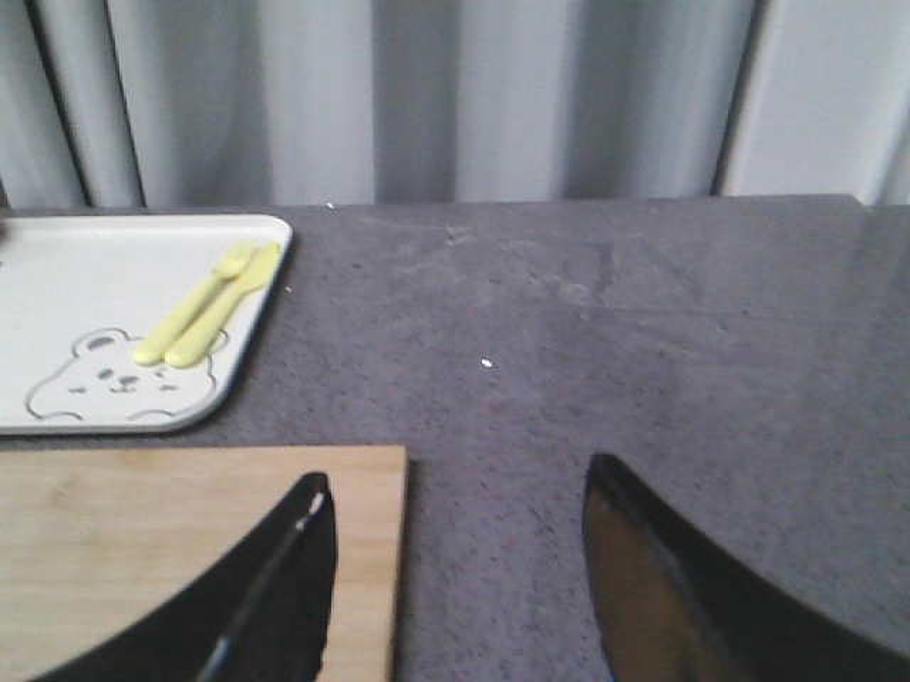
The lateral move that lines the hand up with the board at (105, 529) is 17.0 centimetres left.
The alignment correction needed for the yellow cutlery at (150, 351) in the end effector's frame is 20.3 centimetres left and 10.8 centimetres down.
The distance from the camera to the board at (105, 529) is 33.9 centimetres.
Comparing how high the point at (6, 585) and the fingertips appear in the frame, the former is lower.
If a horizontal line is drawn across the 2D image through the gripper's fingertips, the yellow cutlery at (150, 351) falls above it.
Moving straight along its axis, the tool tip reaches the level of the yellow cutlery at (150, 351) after 32.8 centimetres.
